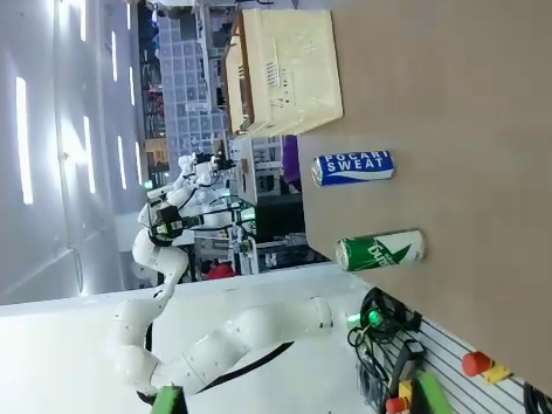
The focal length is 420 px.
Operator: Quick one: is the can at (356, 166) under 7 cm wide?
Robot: Yes.
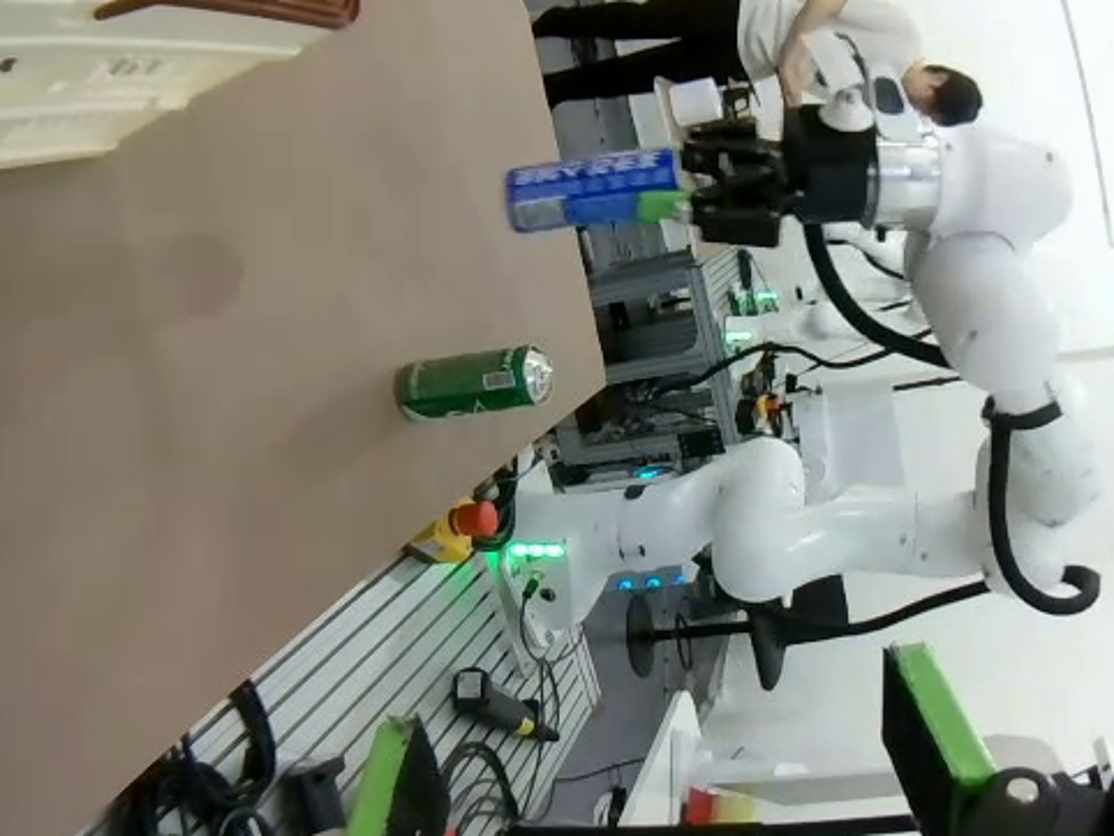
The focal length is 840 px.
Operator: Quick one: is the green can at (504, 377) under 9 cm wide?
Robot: Yes.
